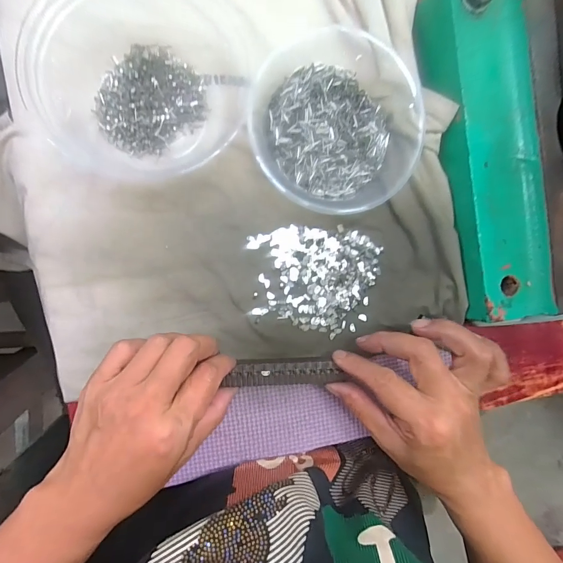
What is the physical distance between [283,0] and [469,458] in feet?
1.204

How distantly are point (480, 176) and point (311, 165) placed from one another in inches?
4.77

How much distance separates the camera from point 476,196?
261 mm

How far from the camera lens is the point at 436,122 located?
26.9cm

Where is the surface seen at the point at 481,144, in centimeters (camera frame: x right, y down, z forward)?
(14.3, -9.8, 25.8)

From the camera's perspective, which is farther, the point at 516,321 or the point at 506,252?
the point at 516,321

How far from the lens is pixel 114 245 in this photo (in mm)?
265

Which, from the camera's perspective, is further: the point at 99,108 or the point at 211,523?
the point at 99,108

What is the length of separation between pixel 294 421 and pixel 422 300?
0.143 m

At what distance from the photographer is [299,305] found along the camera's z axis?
0.286m

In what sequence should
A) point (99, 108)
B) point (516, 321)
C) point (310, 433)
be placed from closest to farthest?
1. point (99, 108)
2. point (310, 433)
3. point (516, 321)

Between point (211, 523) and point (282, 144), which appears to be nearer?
point (211, 523)

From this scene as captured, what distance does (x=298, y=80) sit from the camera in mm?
257

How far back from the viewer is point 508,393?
13.09 inches

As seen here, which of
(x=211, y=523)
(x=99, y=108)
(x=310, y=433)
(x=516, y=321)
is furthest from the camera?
(x=516, y=321)

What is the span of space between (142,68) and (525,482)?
5.023 ft

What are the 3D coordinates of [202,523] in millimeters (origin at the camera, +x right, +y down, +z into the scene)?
(-47, 143, 214)

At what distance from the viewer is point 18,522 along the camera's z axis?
0.682 ft

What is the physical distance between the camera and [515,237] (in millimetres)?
264

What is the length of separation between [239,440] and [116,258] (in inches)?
6.67

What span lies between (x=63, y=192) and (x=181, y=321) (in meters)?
0.125

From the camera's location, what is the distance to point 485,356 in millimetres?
223

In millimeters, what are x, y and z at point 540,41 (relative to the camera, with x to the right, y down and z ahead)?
(180, -166, 251)
